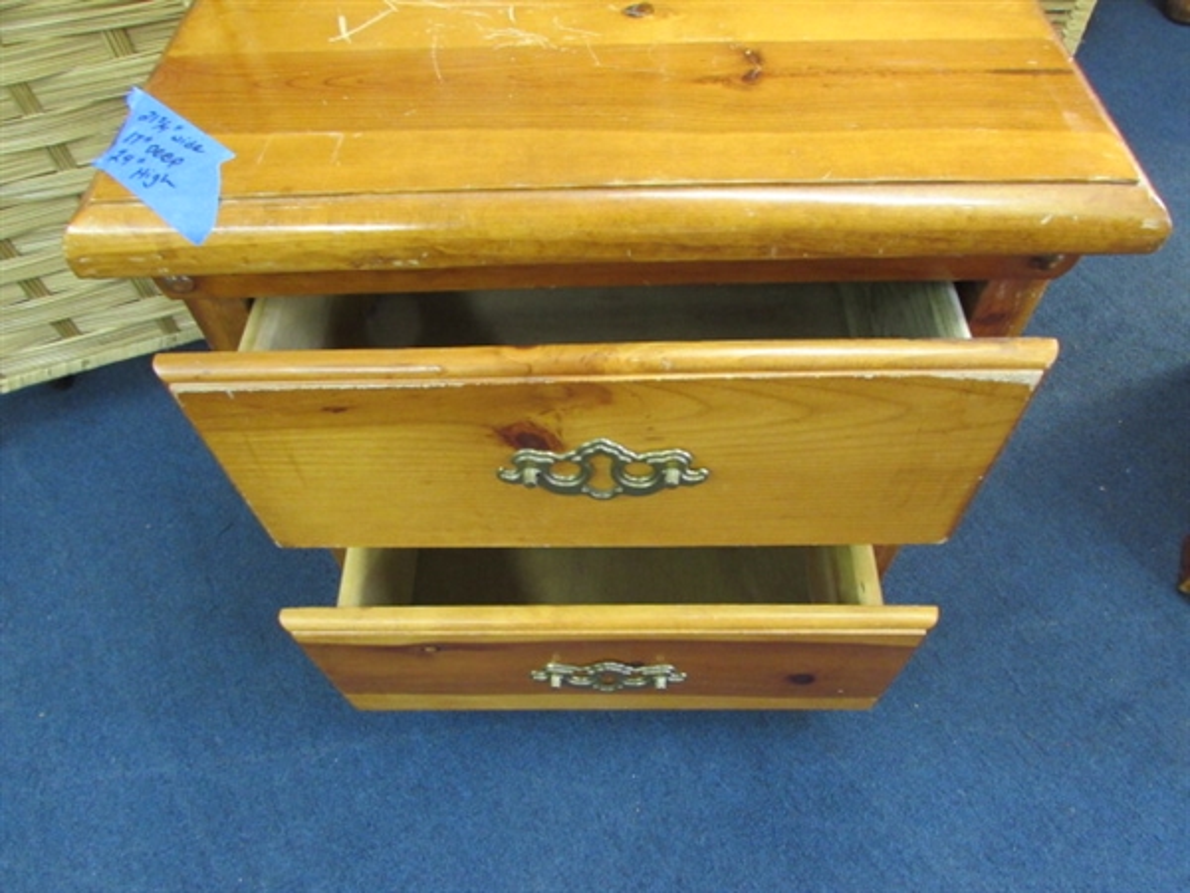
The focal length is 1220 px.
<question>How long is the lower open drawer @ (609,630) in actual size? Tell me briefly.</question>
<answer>44.4 centimetres, roughly.</answer>
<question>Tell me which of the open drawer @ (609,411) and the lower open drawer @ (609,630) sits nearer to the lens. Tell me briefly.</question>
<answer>Going with the open drawer.</answer>
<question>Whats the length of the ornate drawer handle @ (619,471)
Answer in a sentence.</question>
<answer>I'd put the ornate drawer handle @ (619,471) at 11.9 centimetres.</answer>
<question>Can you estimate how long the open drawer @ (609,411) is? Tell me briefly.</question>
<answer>Estimated 46.6 centimetres.</answer>
